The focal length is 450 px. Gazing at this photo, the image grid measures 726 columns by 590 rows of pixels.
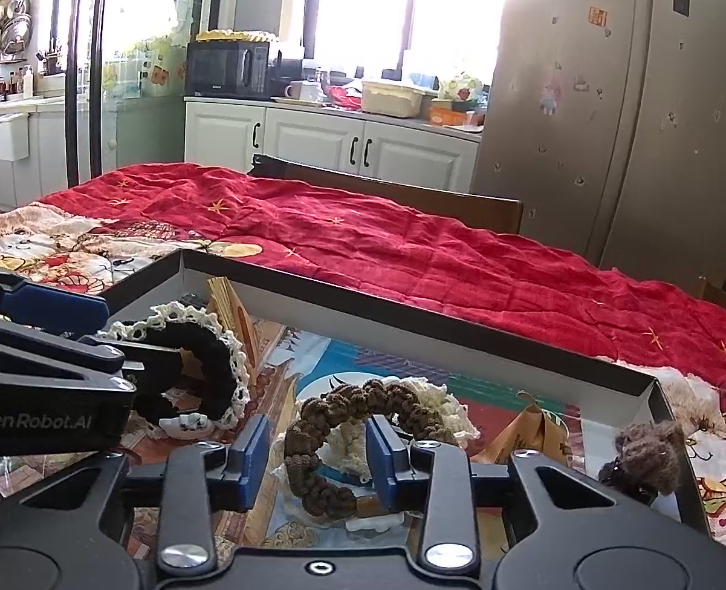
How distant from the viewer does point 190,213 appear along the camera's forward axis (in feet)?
1.502

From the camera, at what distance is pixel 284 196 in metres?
0.546

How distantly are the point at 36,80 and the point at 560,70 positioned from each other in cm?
367.0

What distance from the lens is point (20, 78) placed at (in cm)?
251.9

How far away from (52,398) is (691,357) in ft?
1.501

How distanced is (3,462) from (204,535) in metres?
0.158

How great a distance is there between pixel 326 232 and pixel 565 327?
9.61 inches

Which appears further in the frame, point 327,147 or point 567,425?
point 327,147

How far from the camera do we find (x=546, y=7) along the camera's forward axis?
3.353 ft

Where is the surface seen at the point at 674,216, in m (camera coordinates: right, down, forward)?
(0.953, -0.246, 1.117)

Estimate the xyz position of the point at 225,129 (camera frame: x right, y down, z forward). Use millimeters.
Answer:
(-614, -761, 1894)

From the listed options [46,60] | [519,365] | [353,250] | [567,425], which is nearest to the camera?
[567,425]

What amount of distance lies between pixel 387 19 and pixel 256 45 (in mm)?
679

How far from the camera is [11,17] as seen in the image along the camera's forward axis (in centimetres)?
227.5

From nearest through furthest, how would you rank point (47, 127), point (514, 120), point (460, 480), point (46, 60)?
1. point (460, 480)
2. point (514, 120)
3. point (47, 127)
4. point (46, 60)

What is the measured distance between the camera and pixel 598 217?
121.1 cm

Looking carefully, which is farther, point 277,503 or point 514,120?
point 514,120

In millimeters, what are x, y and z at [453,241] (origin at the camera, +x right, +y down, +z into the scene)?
(100, -60, 489)

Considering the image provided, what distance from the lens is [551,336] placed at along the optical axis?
0.332 m

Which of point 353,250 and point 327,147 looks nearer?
point 353,250

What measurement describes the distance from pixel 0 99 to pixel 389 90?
3.141 m

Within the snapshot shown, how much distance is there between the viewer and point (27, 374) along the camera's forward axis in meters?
0.081

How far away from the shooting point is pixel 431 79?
1853mm
